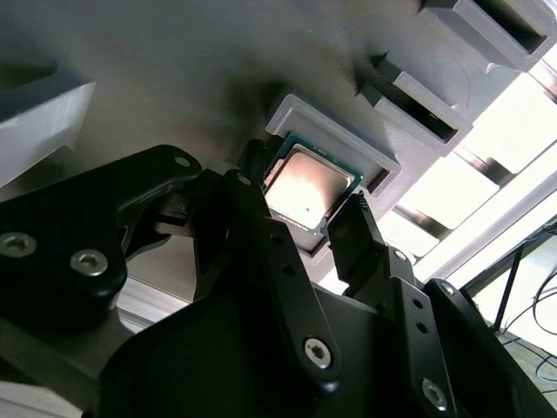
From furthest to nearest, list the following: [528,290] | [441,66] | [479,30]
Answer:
1. [528,290]
2. [441,66]
3. [479,30]

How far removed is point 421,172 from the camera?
15.8cm

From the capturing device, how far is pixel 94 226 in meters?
0.073

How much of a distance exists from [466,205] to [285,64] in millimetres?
116

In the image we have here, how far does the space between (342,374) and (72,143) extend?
0.149 metres

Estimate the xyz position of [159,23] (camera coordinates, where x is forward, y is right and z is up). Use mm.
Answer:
(127, -44, 68)

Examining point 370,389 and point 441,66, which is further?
point 441,66

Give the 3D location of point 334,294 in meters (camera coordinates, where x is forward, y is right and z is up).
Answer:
(0.089, 0.015, -0.023)

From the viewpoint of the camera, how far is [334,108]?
5.61 inches

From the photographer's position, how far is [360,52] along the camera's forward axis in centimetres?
13.1

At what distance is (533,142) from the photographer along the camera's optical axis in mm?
156

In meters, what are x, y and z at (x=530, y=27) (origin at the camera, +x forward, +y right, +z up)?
(0.106, 0.078, 0.056)

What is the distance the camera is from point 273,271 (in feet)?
0.254

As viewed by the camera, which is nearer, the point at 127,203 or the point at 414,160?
the point at 127,203

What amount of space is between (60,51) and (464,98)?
0.162 metres

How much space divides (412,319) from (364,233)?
1.87 inches

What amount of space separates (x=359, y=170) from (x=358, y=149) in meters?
0.011

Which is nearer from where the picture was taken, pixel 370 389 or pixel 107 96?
pixel 370 389

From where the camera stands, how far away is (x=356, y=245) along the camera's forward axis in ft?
0.430

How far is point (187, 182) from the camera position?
104 mm

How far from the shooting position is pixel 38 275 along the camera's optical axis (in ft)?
0.193

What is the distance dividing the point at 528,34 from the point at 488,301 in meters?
1.316

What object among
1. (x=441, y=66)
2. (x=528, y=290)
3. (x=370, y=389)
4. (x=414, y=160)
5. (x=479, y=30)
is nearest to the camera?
(x=370, y=389)
